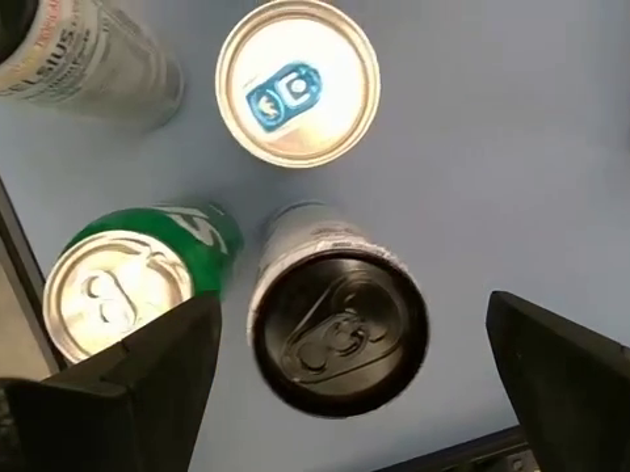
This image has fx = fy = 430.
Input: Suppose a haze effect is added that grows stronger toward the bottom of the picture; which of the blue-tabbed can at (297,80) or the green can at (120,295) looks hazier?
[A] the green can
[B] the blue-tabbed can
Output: A
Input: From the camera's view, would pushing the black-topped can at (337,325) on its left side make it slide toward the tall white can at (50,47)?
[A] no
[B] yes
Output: A
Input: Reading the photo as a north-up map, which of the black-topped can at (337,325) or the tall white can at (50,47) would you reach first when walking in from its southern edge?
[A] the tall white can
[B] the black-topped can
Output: B
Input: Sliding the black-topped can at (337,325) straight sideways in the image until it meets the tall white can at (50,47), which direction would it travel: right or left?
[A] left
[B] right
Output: A
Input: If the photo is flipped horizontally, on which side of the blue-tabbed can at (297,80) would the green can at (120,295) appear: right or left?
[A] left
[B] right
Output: B
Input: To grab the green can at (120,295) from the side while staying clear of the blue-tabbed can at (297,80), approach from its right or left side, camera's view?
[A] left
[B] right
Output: A
